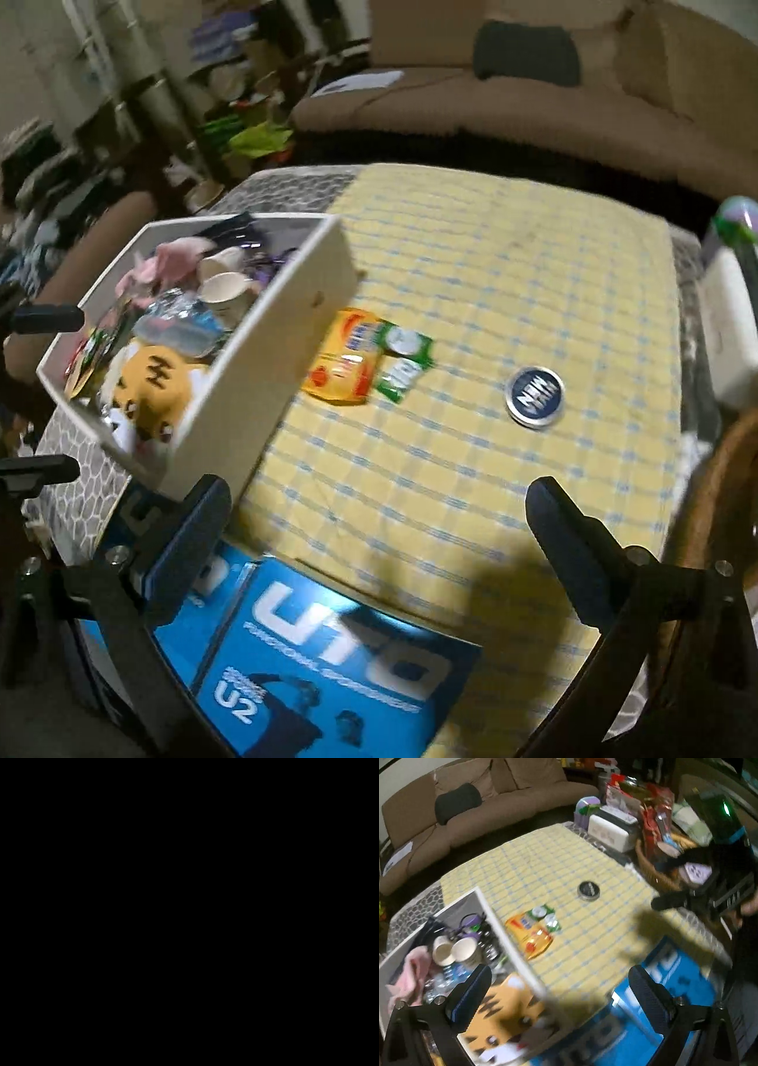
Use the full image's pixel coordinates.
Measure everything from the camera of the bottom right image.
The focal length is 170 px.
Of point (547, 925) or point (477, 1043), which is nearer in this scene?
point (477, 1043)

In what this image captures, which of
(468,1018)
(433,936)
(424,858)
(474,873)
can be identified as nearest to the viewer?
(468,1018)

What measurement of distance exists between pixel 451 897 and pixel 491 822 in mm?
674

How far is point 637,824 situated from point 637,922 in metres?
0.321

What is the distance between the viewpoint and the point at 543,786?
1159mm

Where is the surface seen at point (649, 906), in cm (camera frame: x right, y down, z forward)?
(21.4, -1.6, 40.5)

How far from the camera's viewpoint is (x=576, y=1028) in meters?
0.205

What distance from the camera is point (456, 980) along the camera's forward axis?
240 millimetres

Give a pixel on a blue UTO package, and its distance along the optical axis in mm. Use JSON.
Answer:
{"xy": [645, 1023], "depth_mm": 199}

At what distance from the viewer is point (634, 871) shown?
18.59 inches

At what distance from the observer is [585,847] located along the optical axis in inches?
21.56

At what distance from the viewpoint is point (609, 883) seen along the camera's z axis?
44.8 cm

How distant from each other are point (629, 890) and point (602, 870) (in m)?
0.099

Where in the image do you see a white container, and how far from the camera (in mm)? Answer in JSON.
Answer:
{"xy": [610, 832], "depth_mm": 489}

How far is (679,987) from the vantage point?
0.753ft

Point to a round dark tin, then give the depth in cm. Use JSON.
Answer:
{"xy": [588, 890], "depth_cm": 41.6}

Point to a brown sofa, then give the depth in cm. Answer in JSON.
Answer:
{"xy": [478, 819], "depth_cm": 81.1}

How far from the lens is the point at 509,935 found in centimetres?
32.8

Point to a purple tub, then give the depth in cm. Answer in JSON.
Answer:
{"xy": [586, 809], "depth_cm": 56.1}

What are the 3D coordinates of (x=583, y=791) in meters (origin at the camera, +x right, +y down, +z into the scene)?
(0.131, -0.980, 1.092)

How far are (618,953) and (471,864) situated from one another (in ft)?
1.799

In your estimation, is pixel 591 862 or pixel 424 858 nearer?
pixel 591 862

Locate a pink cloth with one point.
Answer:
(413, 969)
